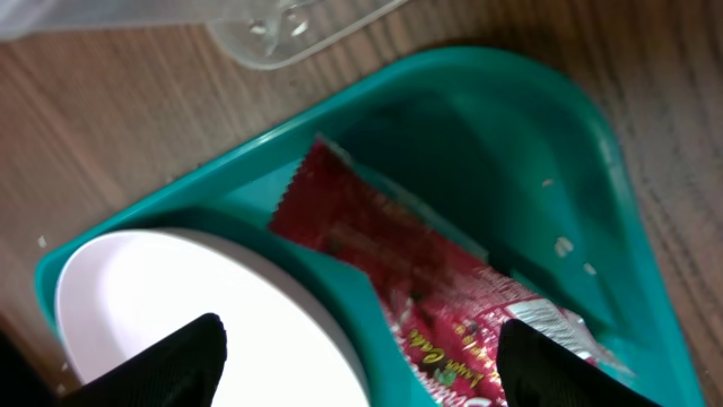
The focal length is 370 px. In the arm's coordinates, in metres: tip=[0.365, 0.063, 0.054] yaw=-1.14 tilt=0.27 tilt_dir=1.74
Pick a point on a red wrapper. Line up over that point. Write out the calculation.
Red wrapper: pixel (450, 300)
Where the gripper would land: (388, 263)
Gap right in the image: about 0.023 m
Gap up in the image: about -0.015 m
Image right, in the arm's axes = (cos(yaw), sin(yaw)) = (cos(-1.14), sin(-1.14)) = (0.418, -0.909)
Image up, in the arm's axes = (-sin(yaw), cos(yaw)) = (0.909, 0.418)
Move = gap right * image right + gap up * image up = 0.023 * (0.418, -0.909) + (-0.015) * (0.909, 0.418) = (-0.004, -0.027) m
Goal = tip + move = (0.365, 0.063) + (-0.004, -0.027) = (0.361, 0.036) m
Length of the move = sqrt((-0.004)^2 + (-0.027)^2) = 0.027 m
Already lined up (within 0.02 m)? 0.027 >= 0.02, so no
